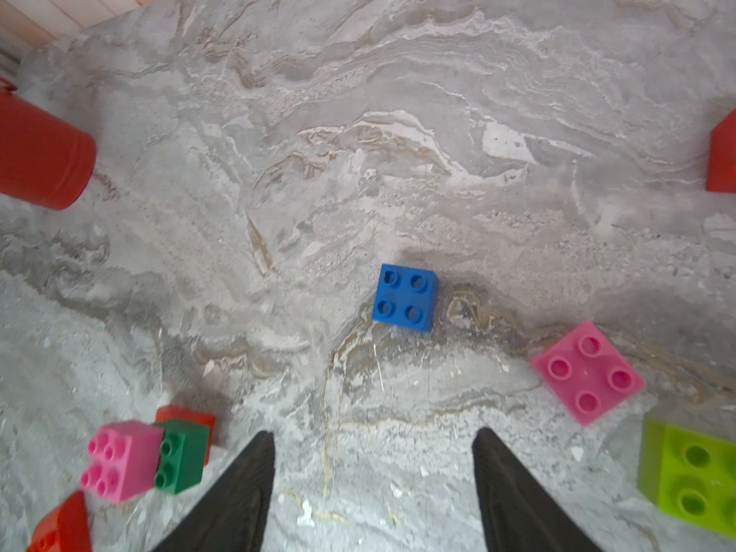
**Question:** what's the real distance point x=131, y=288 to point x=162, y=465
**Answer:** 17.3 cm

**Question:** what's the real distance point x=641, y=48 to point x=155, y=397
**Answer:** 40.7 cm

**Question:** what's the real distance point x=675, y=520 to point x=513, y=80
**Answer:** 23.4 cm

